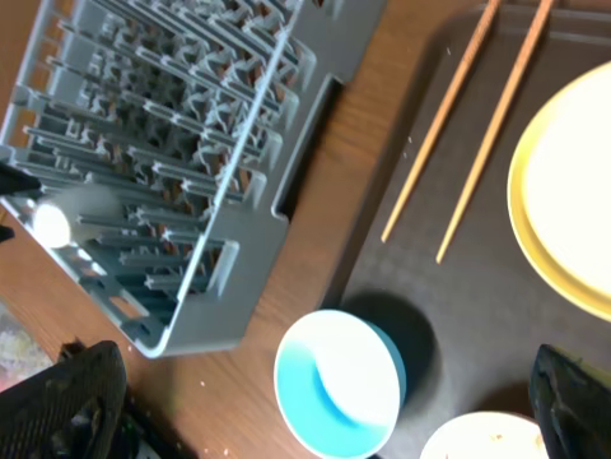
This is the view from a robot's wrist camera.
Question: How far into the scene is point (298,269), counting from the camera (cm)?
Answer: 43.0 centimeters or so.

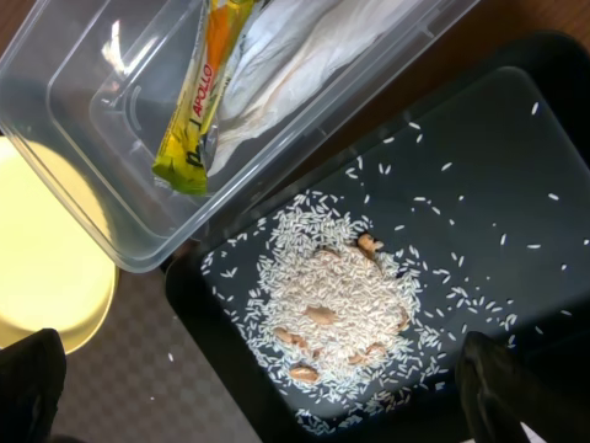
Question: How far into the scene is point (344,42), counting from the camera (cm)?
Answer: 23.8 centimeters or so.

